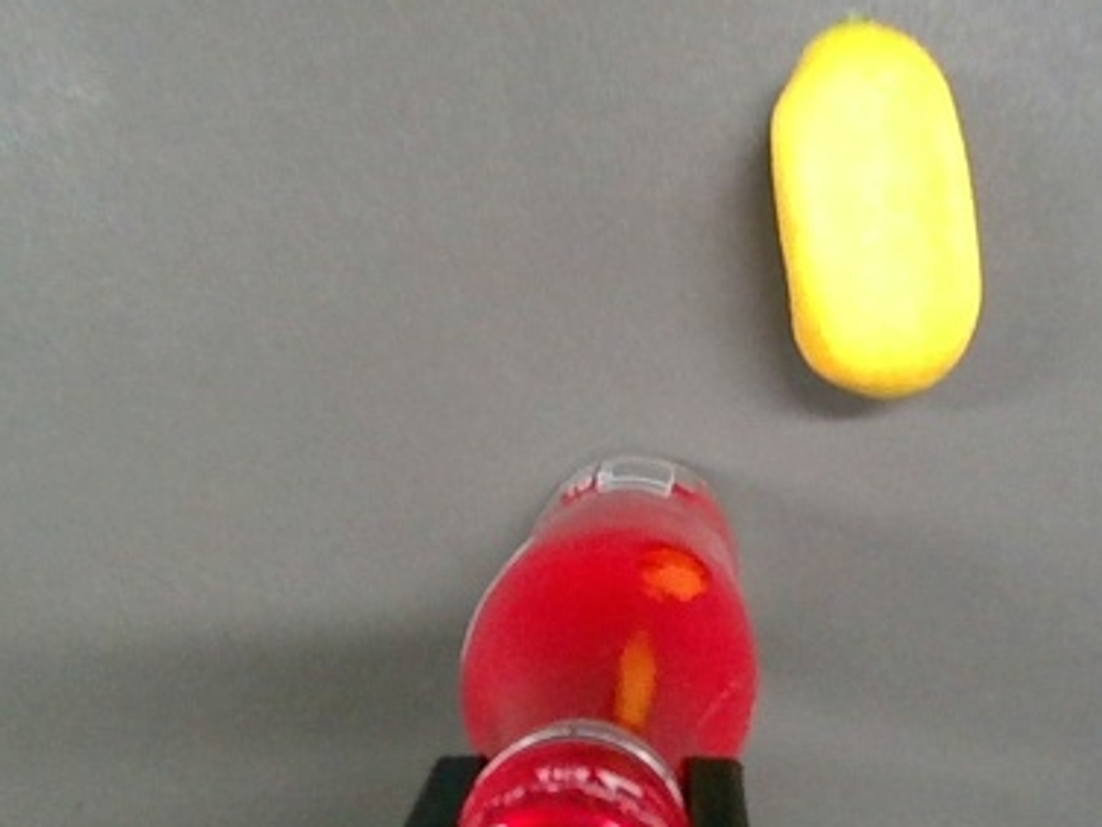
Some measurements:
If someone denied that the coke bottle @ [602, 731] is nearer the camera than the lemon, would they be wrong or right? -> Wrong
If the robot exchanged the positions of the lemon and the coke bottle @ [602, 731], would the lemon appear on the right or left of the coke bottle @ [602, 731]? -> Left
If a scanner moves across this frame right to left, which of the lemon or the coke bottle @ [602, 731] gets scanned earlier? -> The lemon
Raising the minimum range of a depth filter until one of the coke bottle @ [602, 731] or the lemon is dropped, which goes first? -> The coke bottle
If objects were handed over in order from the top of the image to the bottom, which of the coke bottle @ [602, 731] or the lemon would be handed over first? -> The lemon
